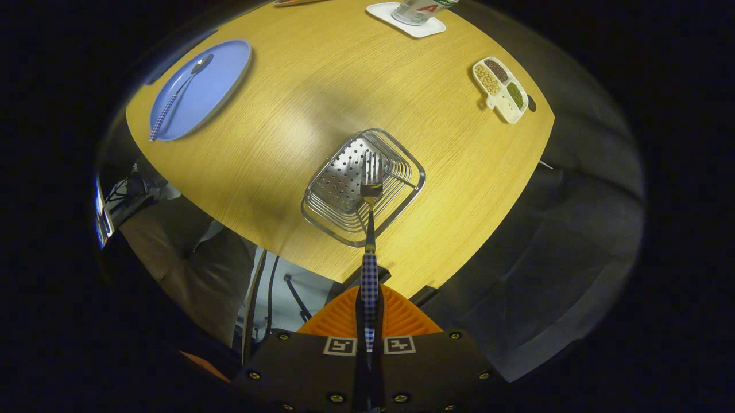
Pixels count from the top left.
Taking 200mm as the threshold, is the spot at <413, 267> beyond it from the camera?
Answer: yes
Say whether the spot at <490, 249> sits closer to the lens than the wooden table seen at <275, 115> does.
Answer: no
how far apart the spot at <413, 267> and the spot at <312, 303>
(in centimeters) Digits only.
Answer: 126.1
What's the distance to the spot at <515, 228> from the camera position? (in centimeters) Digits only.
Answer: 37.0
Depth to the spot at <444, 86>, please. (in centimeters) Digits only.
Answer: 20.9
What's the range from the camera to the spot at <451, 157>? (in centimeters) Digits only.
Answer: 26.4
